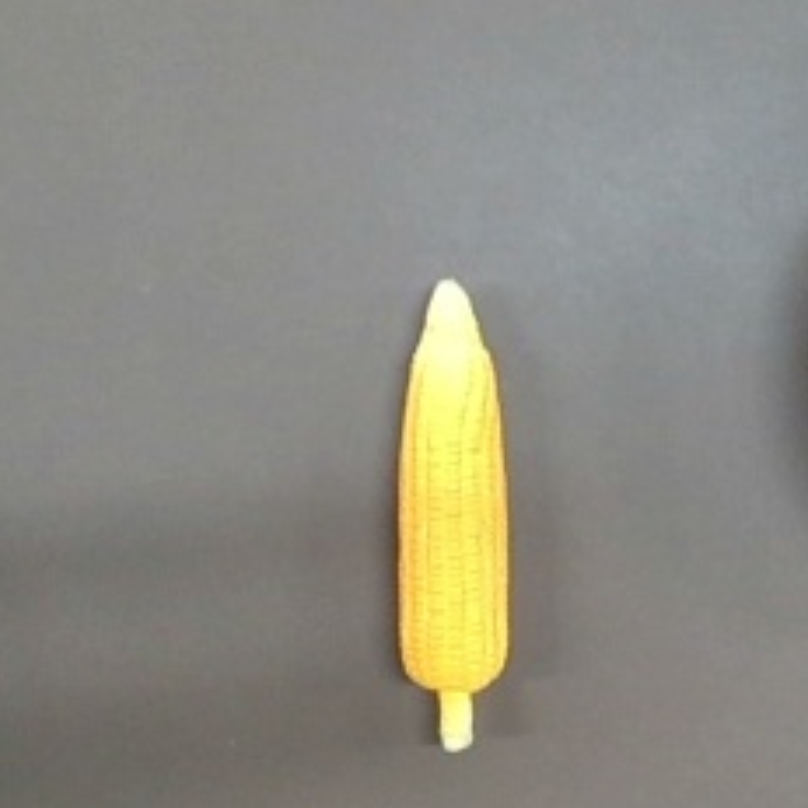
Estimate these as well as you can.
[request] I'd like to know the width of the corn at pixel 456,536. Give it in cm. Round it.
[reply] 5 cm
[request] Along whichever side is longest, how long is the corn at pixel 456,536? Give it in cm. Round it.
[reply] 21 cm
[request] Find the distance between the corn at pixel 456,536 and the camera. Give it in cm. Round it.
[reply] 59 cm
